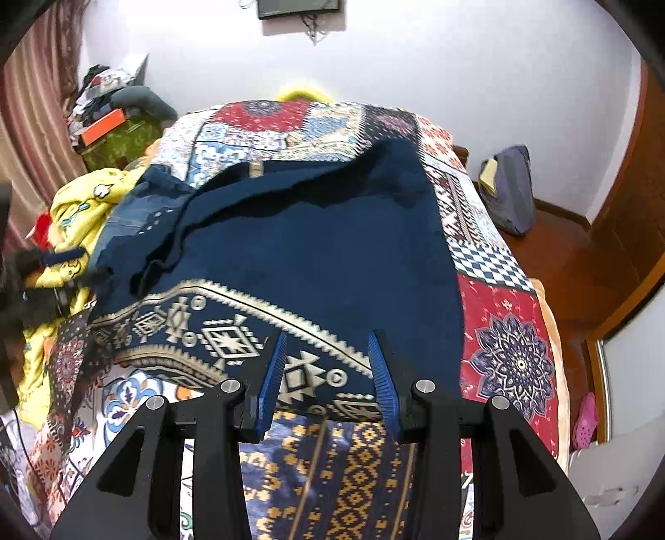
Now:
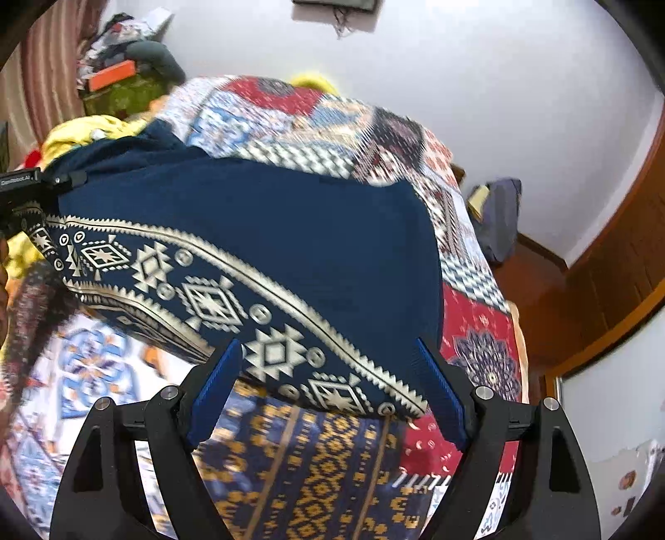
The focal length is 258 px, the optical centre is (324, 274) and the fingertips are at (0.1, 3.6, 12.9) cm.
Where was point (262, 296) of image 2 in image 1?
[276, 326]
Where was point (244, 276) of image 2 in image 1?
[256, 310]
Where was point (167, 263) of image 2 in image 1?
[187, 311]
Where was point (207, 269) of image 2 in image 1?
[221, 310]
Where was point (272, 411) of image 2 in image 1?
[301, 430]
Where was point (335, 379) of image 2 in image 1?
[362, 397]
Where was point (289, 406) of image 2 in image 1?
[317, 423]
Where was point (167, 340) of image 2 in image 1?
[202, 383]
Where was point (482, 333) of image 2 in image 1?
[506, 319]
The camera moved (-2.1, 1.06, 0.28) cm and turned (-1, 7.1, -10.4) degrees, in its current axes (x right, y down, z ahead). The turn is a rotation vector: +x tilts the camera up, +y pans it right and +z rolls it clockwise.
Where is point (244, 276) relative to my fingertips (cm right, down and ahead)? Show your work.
Same point in image 1: (256, 310)
Lens distortion: small
Corrected for the turn = (256, 310) rotated by (1, -7.1, 10.4) degrees = (215, 291)
Shift in x = 215 - 244 = -29 px
Pixels from centre = 215 - 324 = -109 px
Depth = (focal length * move right - pixels from centre * move ahead) / shift = (258 * (-2.1) - (-109) * 0.28) / (-29) = (-541.8 - (-30.52)) / (-29) = -511.28 / (-29) = 17.6 cm
Right of the camera ~ -5.7 cm
Down from the camera ~ 0.2 cm
Offset = (right, down, depth) - fingertips = (-5.7, 0.2, 17.6) - (0.1, 3.6, 12.9) = (-5.8, -3.4, 4.7) cm
Between the fingers? no
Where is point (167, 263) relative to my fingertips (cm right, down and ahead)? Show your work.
Same point in image 1: (187, 311)
Lens distortion: large, but it has little effect on this depth
Corrected for the turn = (187, 311) rotated by (1, -7.1, 10.4) degrees = (139, 279)
Shift in x = 139 - 167 = -28 px
Pixels from centre = 139 - 324 = -185 px
Depth = (focal length * move right - pixels from centre * move ahead) / shift = (258 * (-2.1) - (-185) * 0.28) / (-28) = (-541.8 - (-51.8)) / (-28) = -490 / (-28) = 17.5 cm
Right of the camera ~ -12.3 cm
Down from the camera ~ -0.9 cm
Offset = (right, down, depth) - fingertips = (-12.3, -0.9, 17.5) - (0.1, 3.6, 12.9) = (-12.4, -4.5, 4.6) cm
Between the fingers? no
